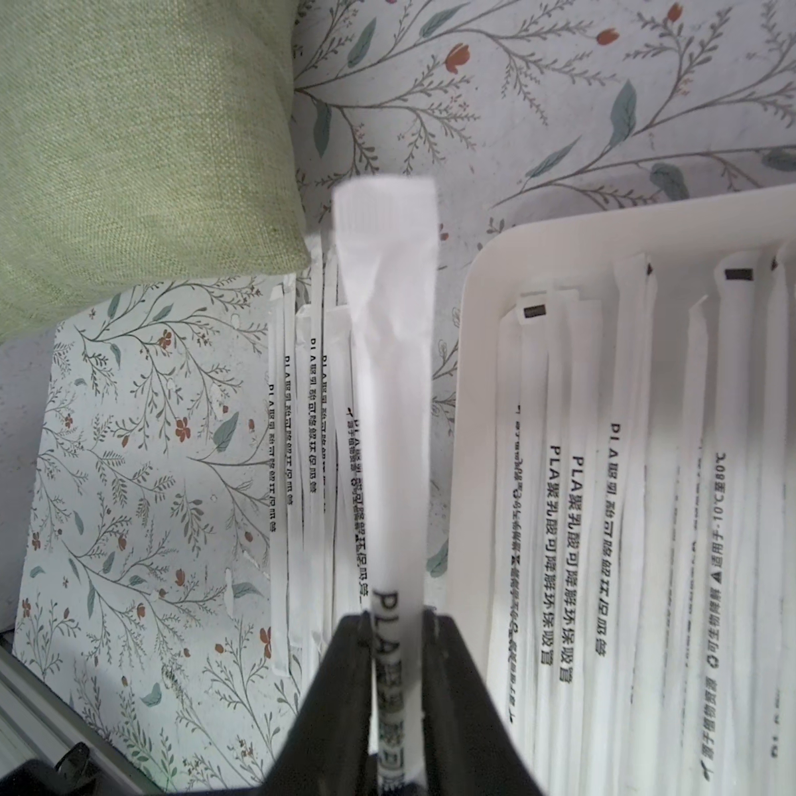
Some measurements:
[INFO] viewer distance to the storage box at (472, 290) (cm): 20.7
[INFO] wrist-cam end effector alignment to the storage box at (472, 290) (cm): 3.5 right; 3.4 up
